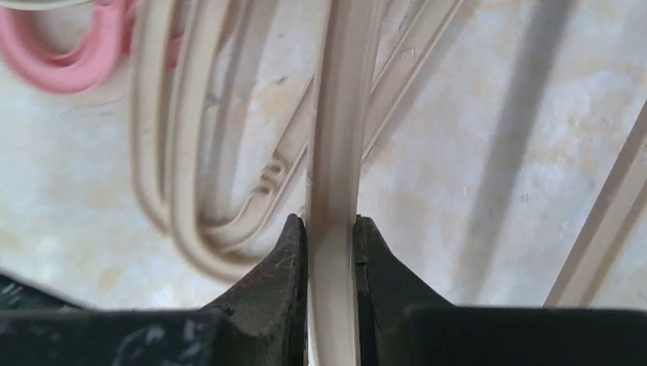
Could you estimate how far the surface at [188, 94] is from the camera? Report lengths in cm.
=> 23.8 cm
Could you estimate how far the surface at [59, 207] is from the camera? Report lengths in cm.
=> 29.7 cm
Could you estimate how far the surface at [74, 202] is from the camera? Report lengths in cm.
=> 29.3 cm
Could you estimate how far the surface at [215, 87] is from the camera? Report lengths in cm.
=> 24.5 cm
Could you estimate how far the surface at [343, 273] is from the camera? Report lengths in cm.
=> 13.6 cm
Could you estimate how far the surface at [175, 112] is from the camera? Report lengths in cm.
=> 24.0 cm
